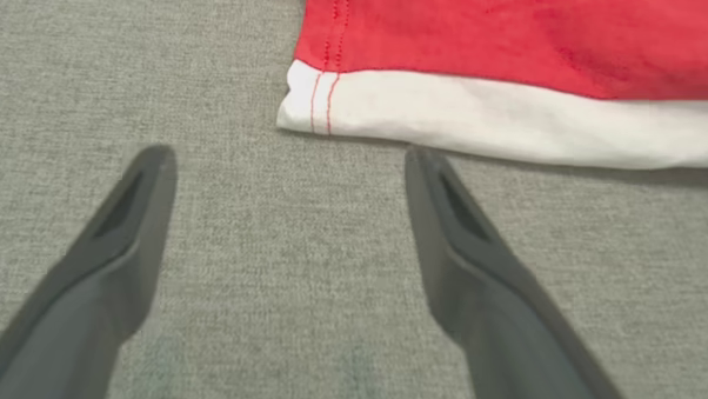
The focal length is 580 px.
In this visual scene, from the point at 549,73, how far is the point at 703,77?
0.149ft

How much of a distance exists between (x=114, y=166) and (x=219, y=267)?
0.043 metres

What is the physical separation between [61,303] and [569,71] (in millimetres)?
174

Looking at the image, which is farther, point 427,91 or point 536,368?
point 427,91

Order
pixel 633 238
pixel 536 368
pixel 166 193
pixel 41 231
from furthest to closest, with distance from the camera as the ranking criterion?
pixel 633 238, pixel 41 231, pixel 166 193, pixel 536 368

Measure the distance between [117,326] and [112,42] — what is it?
134 millimetres

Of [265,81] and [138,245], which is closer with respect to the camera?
[138,245]

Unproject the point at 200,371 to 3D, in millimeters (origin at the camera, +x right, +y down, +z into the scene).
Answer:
(-34, 39, 131)

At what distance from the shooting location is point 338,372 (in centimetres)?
13.8

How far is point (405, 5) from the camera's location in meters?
0.198

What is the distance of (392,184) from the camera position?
171 millimetres

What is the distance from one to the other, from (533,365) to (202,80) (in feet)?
0.457

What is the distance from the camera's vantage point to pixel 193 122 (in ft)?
0.556

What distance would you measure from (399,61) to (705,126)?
0.097 metres

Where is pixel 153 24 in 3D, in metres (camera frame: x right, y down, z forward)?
(-0.071, -0.062, 0.194)

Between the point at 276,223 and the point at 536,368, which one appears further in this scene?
the point at 276,223

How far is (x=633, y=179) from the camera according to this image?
0.621 feet

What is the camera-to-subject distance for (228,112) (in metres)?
0.175

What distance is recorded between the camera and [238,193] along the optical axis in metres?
0.159

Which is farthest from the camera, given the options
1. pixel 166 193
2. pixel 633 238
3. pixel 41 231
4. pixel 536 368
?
pixel 633 238

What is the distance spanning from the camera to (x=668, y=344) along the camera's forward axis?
6.25 inches

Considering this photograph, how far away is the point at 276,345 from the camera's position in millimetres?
138

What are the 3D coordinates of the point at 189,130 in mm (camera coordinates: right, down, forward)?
(-49, -20, 168)
